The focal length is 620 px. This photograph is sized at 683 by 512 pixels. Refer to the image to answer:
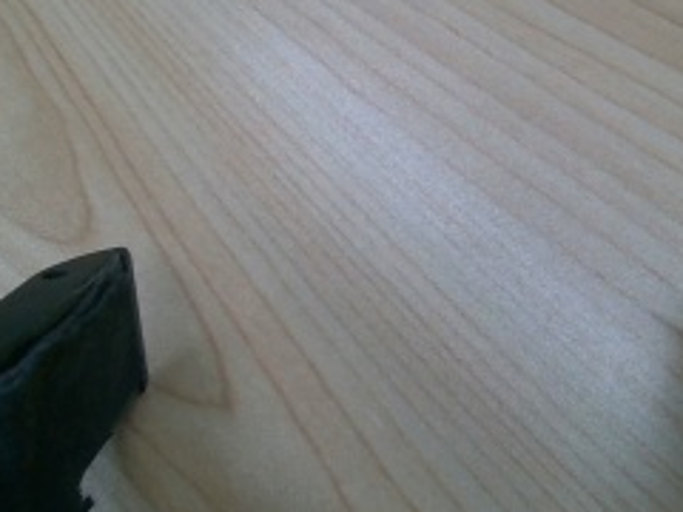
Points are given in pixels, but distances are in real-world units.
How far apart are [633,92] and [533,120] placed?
0.072 ft

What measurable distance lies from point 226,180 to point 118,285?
0.038 m

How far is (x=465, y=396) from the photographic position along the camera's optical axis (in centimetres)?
9.6

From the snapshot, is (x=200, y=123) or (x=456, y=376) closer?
(x=456, y=376)

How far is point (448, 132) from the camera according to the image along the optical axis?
116mm

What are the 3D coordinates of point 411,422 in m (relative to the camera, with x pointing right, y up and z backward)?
(0.011, -0.025, -0.095)

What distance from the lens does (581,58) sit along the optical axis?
121 mm

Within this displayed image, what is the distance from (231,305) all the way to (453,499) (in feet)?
0.151

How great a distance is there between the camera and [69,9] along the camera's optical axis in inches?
5.21

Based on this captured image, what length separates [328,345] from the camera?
0.101m

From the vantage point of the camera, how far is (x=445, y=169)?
0.113m

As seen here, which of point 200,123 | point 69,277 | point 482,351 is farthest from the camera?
point 200,123

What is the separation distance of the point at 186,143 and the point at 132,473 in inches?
2.27

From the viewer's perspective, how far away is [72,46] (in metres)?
0.128

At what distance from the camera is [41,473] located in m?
0.065

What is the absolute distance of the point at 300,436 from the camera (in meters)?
0.095

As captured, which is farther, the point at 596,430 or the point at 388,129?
the point at 388,129

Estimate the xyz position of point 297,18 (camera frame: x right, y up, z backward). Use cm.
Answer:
(-0.9, 5.0, -12.9)

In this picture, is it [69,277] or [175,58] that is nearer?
[69,277]

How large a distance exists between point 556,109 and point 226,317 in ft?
0.239

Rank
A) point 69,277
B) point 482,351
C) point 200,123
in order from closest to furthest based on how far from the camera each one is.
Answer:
point 69,277, point 482,351, point 200,123

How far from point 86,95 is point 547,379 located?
0.101 meters

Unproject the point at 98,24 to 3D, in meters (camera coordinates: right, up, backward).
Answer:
(-0.051, 0.049, -0.130)
